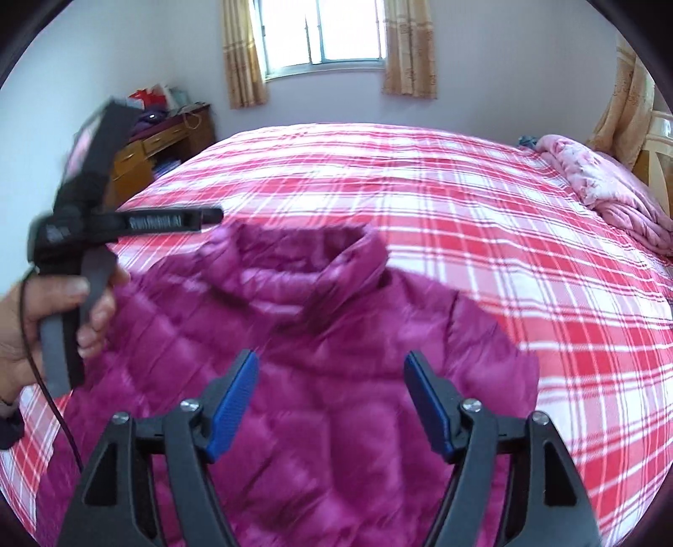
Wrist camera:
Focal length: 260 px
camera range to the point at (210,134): 1888 millimeters
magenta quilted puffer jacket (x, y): (319,336)
